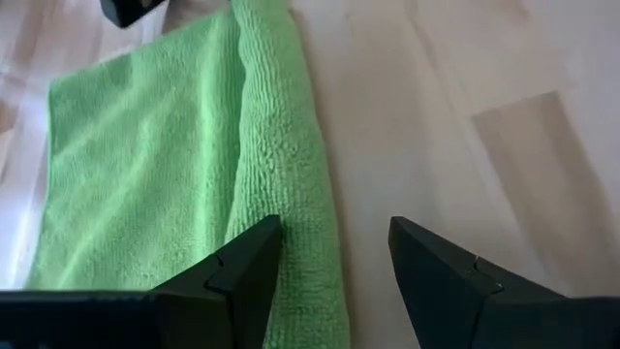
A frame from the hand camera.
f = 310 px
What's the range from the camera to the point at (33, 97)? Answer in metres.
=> Estimated at 0.260 m.
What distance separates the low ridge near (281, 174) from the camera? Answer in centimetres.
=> It's about 12.0 cm away.
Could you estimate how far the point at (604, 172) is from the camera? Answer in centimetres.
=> The point at (604, 172) sits about 10.9 cm away.
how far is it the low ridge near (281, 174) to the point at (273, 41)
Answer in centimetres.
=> That's roughly 7.4 cm.
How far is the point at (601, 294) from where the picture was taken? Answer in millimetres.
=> About 98 mm.
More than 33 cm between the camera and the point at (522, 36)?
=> No
